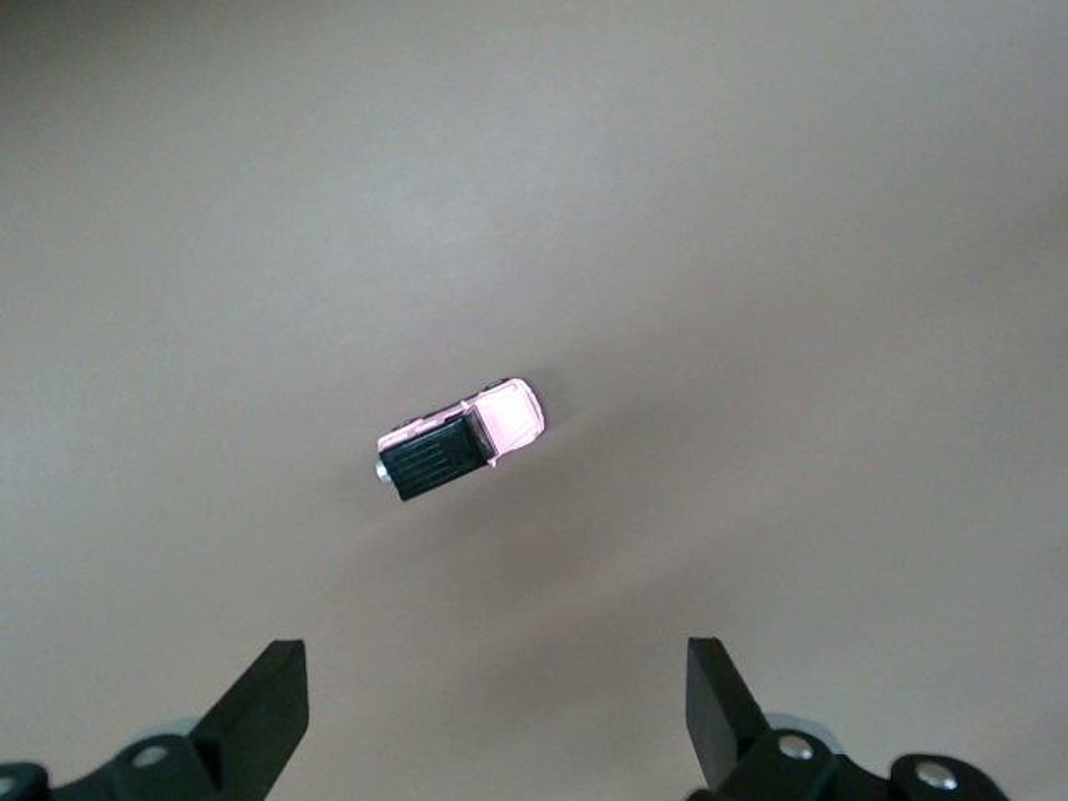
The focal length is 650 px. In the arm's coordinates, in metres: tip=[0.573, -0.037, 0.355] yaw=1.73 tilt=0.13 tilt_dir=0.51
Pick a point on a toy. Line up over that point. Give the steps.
Toy: pixel (463, 441)
Spot straight below the gripper: (505, 396)
Error right in the image ≈ -0.031 m
Error up in the image ≈ -0.027 m
Image right, in the arm's axes = (cos(yaw), sin(yaw)) = (cos(1.73), sin(1.73)) = (-0.159, 0.987)
Image up, in the arm's axes = (-sin(yaw), cos(yaw)) = (-0.987, -0.159)
Move = error right × image right + error up × image up = -0.031 × (-0.159, 0.987) + (-0.027) × (-0.987, -0.159) = (0.032, -0.026) m
Goal = tip + move = (0.573, -0.037) + (0.032, -0.026) = (0.605, -0.063) m
Length of the move = √(0.032² + (-0.026)²) = 0.041 m
Already lined up (within 0.02 m)? 0.041 ≥ 0.02, so no
